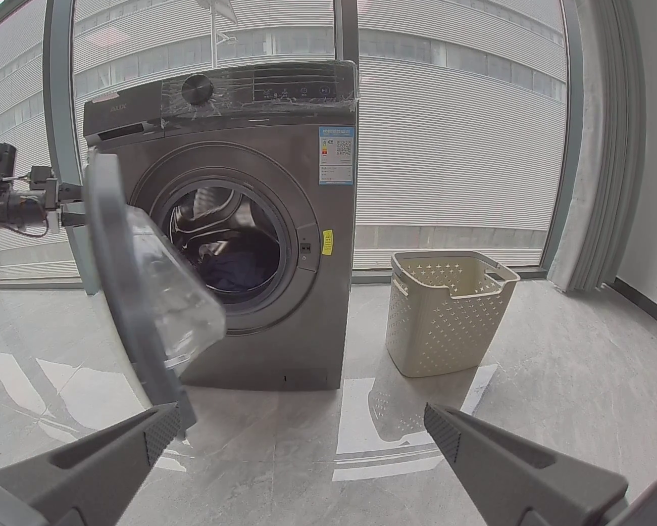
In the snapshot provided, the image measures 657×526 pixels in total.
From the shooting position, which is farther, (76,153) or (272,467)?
(76,153)

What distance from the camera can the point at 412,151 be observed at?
1.233 meters

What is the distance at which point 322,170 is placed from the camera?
1.618 feet

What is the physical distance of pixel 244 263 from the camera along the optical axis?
0.643 m

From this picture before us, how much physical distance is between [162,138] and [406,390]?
931 mm

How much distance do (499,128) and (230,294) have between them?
1.557 metres

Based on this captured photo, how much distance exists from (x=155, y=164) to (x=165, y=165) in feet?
0.077

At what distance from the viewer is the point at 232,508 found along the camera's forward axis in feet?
1.334

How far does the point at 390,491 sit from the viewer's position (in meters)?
0.472

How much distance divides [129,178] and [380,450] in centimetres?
88.1

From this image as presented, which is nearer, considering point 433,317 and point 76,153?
point 433,317

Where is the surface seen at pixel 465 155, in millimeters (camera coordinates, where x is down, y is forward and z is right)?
(-565, 1271, 735)

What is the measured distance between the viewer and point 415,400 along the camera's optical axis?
0.726 m

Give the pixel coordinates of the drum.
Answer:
(206,223)

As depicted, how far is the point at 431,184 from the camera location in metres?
1.315

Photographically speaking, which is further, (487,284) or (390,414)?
(487,284)

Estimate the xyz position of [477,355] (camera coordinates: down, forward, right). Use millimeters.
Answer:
(313, 819, 524)

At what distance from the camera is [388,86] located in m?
1.085
